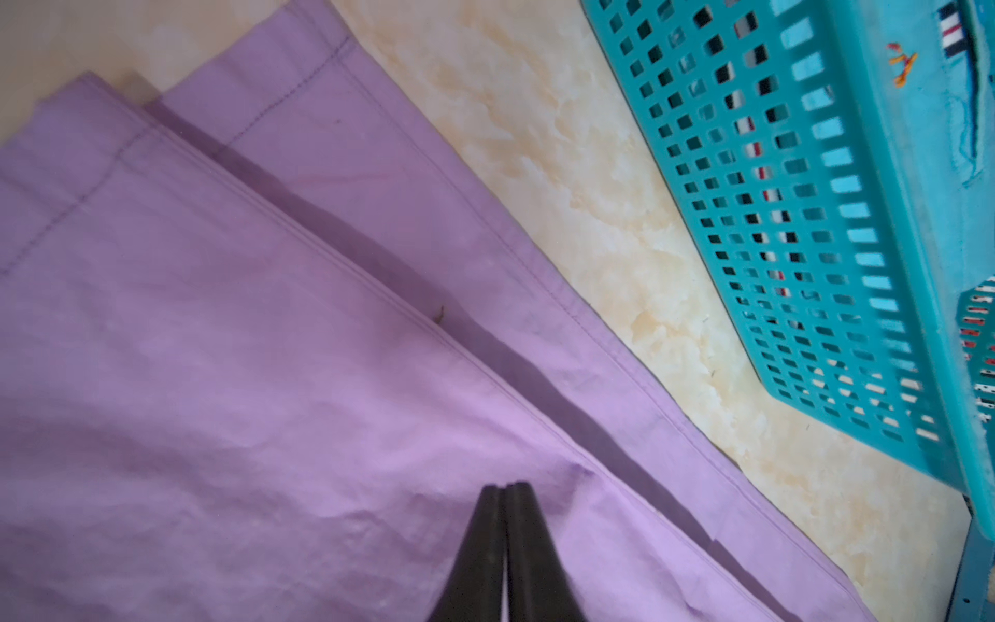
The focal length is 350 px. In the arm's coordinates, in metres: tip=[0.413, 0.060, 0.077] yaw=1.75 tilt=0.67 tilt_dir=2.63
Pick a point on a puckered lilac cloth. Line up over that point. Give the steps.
Puckered lilac cloth: pixel (269, 377)
Going straight down, the gripper lands at: (440, 439)
Offset right in the picture ≈ -0.061 m
Offset up in the picture ≈ 0.029 m
Picture right, in the arm's axes = (cos(yaw), sin(yaw)) = (cos(1.75), sin(1.75)) = (-0.178, 0.984)
Picture up, in the arm's axes = (-sin(yaw), cos(yaw)) = (-0.984, -0.178)
Move = offset right × picture right + offset up × picture up = -0.061 × (-0.178, 0.984) + 0.029 × (-0.984, -0.178) = (-0.018, -0.065) m
Goal = tip + move = (0.413, 0.060) + (-0.018, -0.065) = (0.395, -0.005) m
Length of the move = √((-0.018)² + (-0.065)²) = 0.067 m
Lined up already (within 0.02 m)? 0.067 ≥ 0.02, so no
